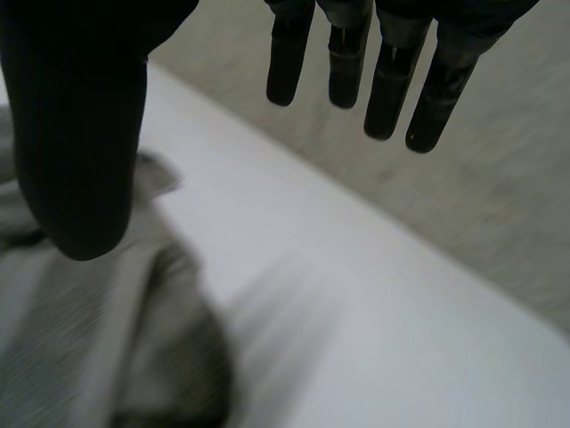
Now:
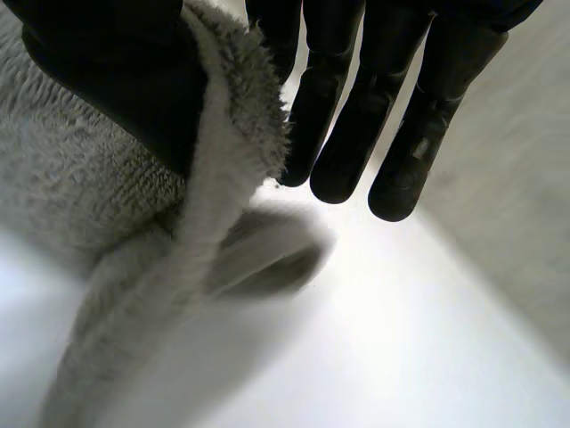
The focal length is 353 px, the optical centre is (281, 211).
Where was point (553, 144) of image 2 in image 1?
[447, 145]
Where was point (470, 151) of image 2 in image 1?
[387, 162]
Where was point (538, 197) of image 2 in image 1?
[448, 189]
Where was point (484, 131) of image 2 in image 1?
[393, 144]
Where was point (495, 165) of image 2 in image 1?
[409, 170]
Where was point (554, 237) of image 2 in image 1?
[469, 218]
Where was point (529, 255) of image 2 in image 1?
[455, 236]
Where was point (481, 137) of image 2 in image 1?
[392, 150]
